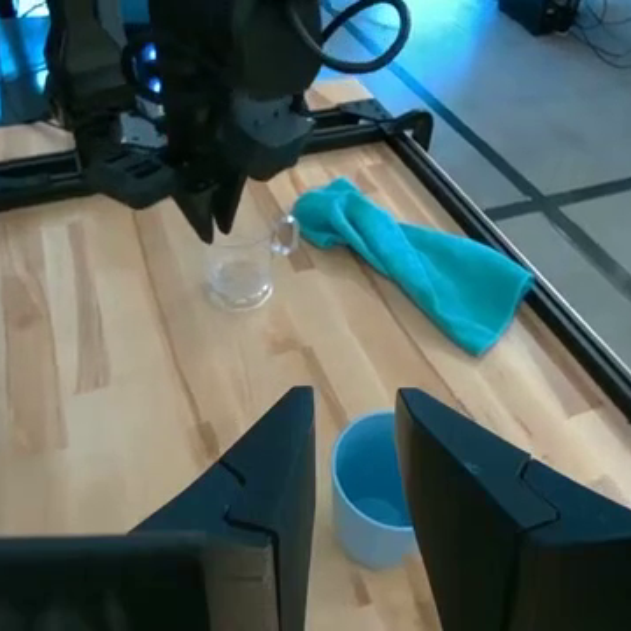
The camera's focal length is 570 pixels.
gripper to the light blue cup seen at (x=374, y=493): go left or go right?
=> right
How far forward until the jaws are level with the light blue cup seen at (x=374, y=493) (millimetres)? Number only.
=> 252
